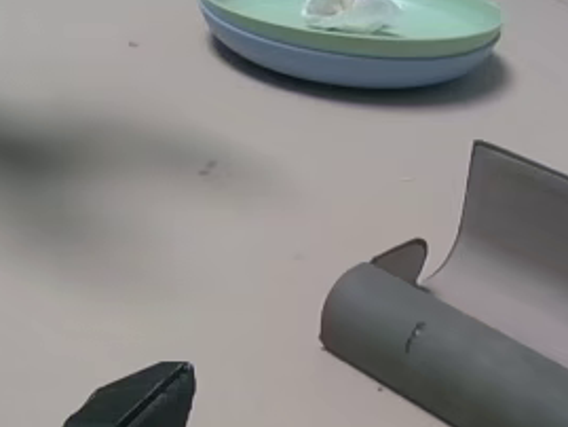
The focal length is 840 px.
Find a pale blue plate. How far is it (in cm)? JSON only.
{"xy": [311, 64], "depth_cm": 45.3}
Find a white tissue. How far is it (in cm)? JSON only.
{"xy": [347, 1], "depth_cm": 50.7}
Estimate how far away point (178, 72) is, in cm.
47.1
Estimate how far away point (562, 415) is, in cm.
23.4
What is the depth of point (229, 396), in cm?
25.5
